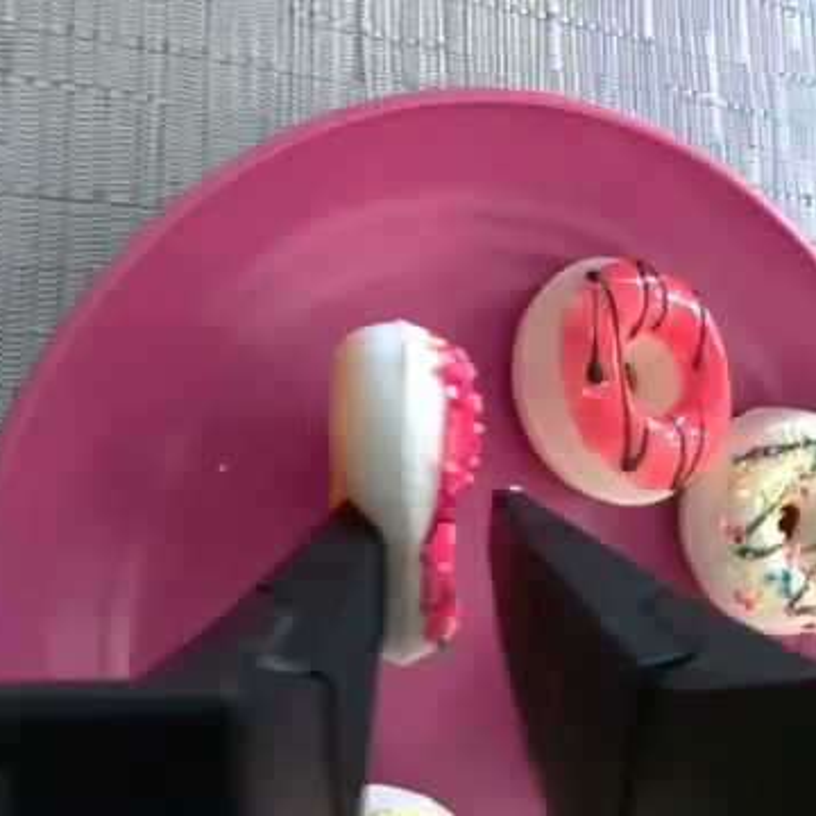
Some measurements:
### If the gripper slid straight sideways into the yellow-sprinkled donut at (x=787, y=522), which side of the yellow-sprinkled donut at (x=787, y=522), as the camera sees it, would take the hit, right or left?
left

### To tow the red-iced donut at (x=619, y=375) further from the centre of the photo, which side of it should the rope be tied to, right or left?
right

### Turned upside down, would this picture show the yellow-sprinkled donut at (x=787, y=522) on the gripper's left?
yes

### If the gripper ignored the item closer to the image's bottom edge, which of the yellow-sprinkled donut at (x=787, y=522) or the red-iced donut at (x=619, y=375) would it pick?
the red-iced donut

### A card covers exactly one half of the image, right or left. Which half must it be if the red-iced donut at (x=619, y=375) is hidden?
right

